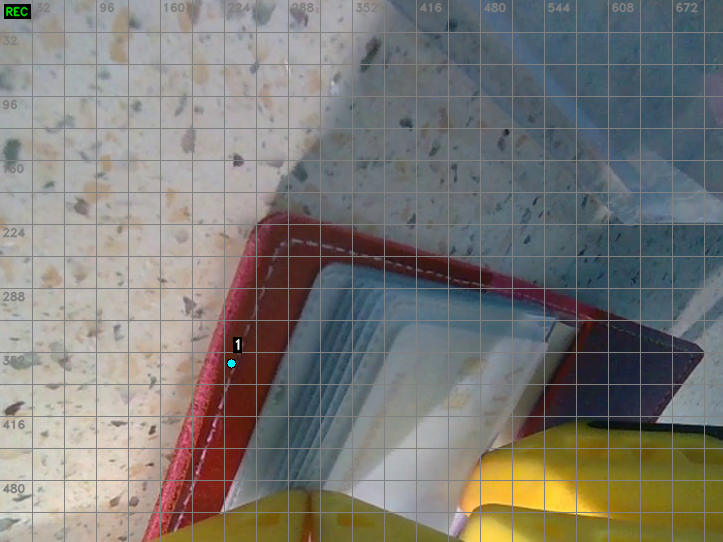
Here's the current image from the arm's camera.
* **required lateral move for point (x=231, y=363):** Left
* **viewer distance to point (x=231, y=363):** 7.6 cm
